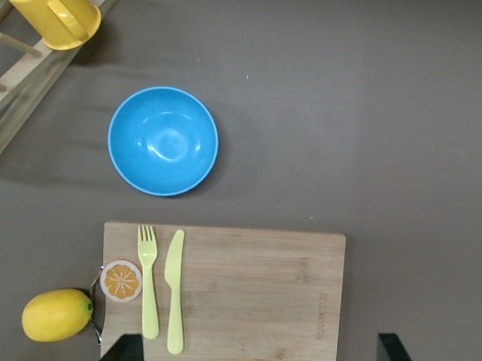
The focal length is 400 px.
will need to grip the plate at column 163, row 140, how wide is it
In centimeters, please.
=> roughly 13.3 cm
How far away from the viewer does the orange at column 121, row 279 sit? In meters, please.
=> The depth is 0.532 m.
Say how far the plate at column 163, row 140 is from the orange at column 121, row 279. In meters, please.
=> Around 0.198 m, point to point.
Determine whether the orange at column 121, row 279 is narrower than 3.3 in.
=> Yes.
